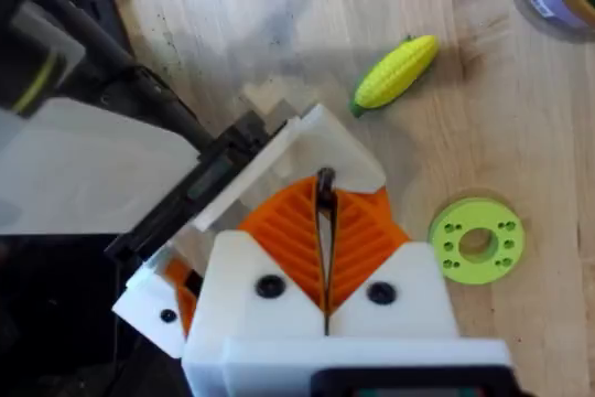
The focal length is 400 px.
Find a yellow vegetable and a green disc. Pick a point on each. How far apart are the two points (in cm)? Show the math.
Yellow vegetable: at (400, 67), depth ≈ 33.8 cm
Green disc: at (473, 266), depth ≈ 39.9 cm
Difference across the image ≈ 19.7 cm
Depth difference = 39.9 − 33.8 = 6.1 cm
Total distance = √(difference across the image² + depth difference²) = √(19.7² + 6.1²) = 20.6 cm
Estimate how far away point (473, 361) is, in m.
0.103
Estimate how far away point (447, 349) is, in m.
0.107
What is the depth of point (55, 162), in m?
0.143
